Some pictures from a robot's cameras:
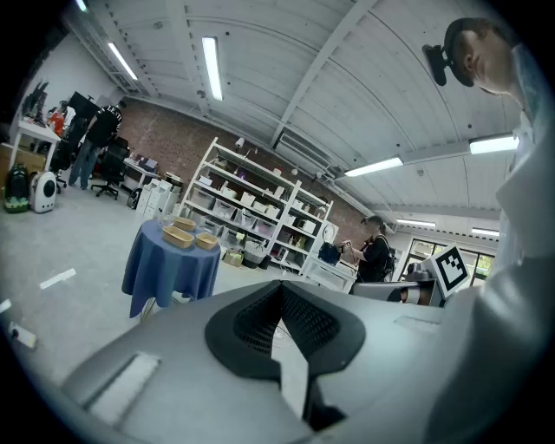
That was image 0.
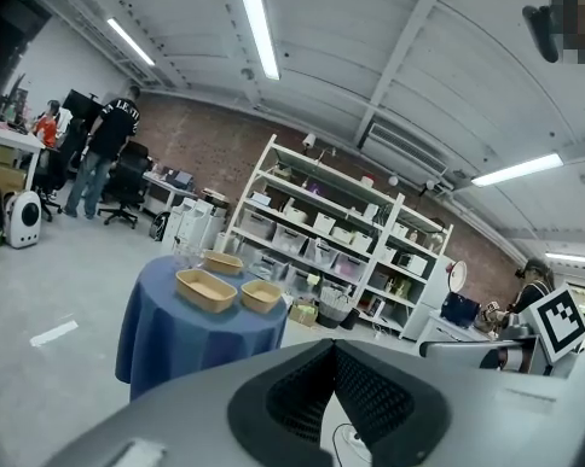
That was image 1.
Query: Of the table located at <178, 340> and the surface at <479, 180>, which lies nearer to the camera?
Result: The table located at <178, 340>
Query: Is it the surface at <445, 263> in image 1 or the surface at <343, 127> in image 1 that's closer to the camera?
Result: The surface at <445, 263> in image 1
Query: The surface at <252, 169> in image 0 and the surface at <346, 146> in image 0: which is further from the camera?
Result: The surface at <252, 169> in image 0
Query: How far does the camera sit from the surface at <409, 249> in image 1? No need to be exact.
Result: About 2.6 metres
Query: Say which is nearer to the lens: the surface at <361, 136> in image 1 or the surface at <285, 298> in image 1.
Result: The surface at <285, 298> in image 1
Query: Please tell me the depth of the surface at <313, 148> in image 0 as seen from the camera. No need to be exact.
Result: About 2.7 metres
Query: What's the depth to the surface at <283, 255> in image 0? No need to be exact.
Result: About 2.9 metres
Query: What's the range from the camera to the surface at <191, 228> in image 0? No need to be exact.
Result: About 0.8 metres
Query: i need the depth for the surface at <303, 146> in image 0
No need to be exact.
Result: About 2.5 metres
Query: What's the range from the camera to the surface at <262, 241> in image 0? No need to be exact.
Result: About 2.8 metres
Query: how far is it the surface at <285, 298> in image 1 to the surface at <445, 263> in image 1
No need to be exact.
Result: About 2.5 metres
